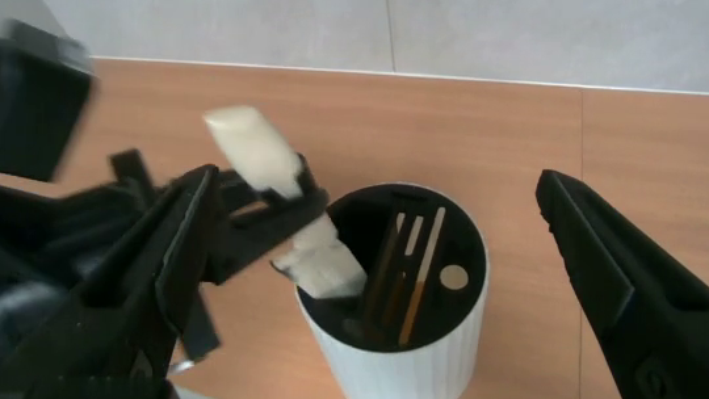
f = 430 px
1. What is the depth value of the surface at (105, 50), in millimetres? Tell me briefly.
Close to 995 mm.
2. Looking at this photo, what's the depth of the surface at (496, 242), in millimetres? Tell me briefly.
About 558 mm.
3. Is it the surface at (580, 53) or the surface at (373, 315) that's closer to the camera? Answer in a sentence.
The surface at (373, 315) sits closer.
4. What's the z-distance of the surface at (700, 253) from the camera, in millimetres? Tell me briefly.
Depth: 509 mm.
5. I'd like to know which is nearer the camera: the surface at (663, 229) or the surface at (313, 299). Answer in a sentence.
The surface at (313, 299) is closer to the camera.
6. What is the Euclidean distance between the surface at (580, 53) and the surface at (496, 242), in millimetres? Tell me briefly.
Just about 338 mm.
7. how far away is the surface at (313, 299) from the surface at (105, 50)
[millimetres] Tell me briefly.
Straight line: 974 mm.
